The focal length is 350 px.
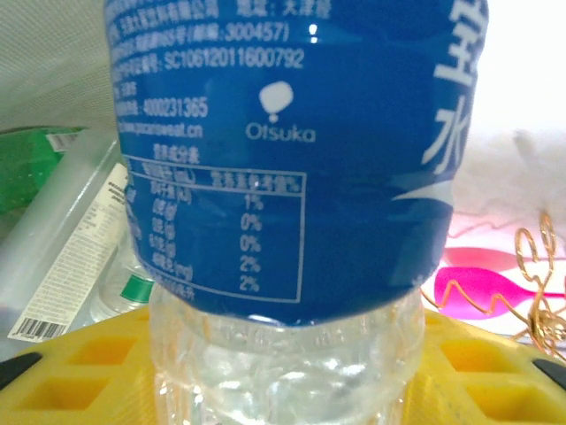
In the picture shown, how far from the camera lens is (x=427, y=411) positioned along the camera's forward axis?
65 mm

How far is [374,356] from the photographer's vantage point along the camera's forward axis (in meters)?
0.067

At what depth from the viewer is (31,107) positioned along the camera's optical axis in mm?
263

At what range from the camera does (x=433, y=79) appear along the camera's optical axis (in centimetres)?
6.0

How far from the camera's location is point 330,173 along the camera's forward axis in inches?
2.30

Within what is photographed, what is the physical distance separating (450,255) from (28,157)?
1.839 ft

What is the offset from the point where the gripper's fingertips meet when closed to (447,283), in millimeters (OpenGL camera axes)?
(249, -80, -422)

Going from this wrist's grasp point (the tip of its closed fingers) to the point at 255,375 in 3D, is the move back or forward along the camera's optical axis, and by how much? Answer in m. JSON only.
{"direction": "back", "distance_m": 0.030}

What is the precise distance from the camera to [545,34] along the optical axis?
261 millimetres

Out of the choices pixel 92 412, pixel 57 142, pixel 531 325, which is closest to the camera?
pixel 92 412

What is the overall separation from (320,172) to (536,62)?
12.57 inches

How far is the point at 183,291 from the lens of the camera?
0.221 feet

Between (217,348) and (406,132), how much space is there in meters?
0.054

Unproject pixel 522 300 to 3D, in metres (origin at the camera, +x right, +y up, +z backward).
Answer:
(0.330, -0.123, -0.470)

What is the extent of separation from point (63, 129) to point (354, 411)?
1.008 feet

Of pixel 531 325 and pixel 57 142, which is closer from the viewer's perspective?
pixel 57 142

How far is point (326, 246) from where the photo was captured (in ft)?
0.199

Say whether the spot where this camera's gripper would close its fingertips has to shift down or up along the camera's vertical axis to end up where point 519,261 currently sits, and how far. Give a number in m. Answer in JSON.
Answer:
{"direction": "down", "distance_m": 0.041}

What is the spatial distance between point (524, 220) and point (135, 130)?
492mm

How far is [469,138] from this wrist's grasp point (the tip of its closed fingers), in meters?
0.347

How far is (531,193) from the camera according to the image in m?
0.389

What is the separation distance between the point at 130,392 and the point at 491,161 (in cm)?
41.4

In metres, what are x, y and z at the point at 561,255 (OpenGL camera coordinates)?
(0.371, -0.059, -0.455)

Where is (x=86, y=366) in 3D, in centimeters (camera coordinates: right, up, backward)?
(-3.6, -2.9, -6.3)

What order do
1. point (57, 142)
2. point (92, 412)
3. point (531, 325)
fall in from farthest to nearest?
1. point (531, 325)
2. point (57, 142)
3. point (92, 412)

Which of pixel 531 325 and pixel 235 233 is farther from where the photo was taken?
pixel 531 325

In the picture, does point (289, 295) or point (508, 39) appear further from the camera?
point (508, 39)
